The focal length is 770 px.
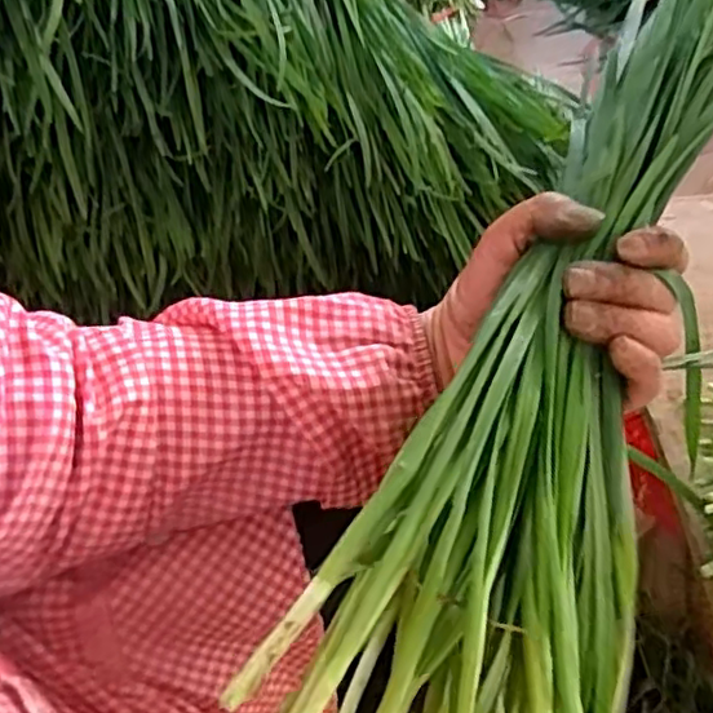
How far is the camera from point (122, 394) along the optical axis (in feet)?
1.03

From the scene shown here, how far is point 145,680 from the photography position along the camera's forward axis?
0.36 metres

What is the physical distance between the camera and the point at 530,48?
51.10 inches

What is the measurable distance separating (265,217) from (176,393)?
35.6 cm

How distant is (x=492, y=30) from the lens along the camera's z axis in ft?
4.27

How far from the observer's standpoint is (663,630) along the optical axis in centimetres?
76.2

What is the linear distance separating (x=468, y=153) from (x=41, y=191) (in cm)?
39.4

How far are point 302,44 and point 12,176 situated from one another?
24.2cm

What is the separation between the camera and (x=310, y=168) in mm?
671

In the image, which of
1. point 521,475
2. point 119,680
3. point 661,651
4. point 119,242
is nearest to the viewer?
point 521,475

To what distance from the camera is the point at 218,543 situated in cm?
36.6

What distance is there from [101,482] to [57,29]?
1.163ft

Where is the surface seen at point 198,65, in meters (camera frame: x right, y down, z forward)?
(-0.116, -0.216, 0.565)

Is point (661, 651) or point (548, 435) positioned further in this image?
point (661, 651)

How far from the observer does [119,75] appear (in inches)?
21.90

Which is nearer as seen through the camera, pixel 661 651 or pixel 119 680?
pixel 119 680

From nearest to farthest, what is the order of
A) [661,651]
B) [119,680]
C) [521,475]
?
[521,475]
[119,680]
[661,651]

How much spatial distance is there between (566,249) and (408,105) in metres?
0.40

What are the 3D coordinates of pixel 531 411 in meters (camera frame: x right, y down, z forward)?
(0.065, 0.020, 0.286)

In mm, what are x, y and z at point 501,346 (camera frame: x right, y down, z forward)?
(55, -4, 287)

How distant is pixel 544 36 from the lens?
4.211ft

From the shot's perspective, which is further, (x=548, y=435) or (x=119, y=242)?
(x=119, y=242)

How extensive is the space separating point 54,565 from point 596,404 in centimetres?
22.8
